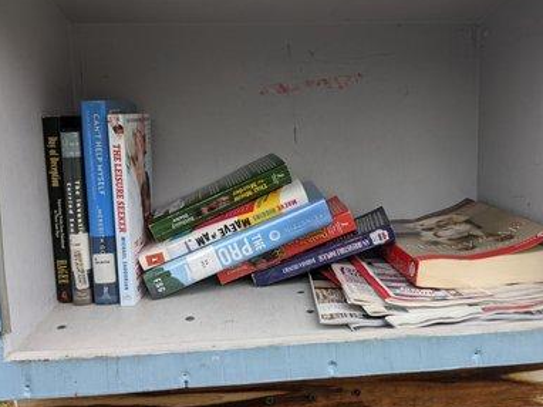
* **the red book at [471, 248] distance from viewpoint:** 97.5 centimeters
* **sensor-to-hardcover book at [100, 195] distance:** 93.9 centimeters
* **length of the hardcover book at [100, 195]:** 22.6 centimeters
